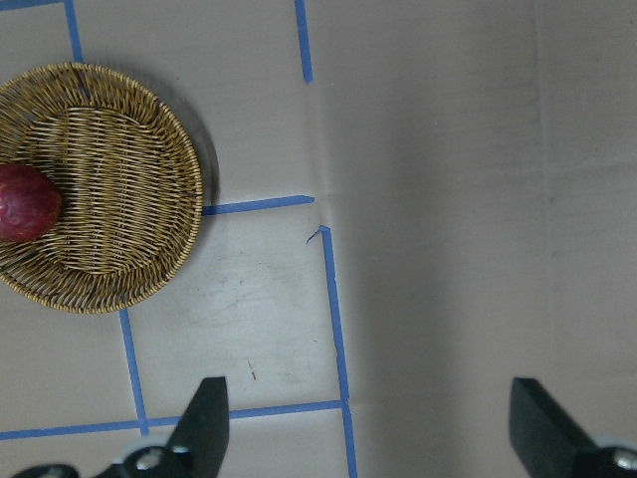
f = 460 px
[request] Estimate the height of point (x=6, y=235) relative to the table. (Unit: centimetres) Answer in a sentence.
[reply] Relative to the table, the height of point (x=6, y=235) is 6.0 centimetres.
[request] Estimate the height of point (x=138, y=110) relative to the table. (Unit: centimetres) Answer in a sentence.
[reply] Measured up from the table, point (x=138, y=110) is at 1.8 centimetres.
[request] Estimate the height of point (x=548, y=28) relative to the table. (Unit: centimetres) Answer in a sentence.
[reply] Measured up from the table, point (x=548, y=28) is at 0.0 centimetres.
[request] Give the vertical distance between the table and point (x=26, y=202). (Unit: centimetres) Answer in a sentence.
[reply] Measured up from the table, point (x=26, y=202) is at 6.2 centimetres.
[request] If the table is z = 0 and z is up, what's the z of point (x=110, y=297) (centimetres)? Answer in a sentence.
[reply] Relative to the table, the height of point (x=110, y=297) is 1.9 centimetres.
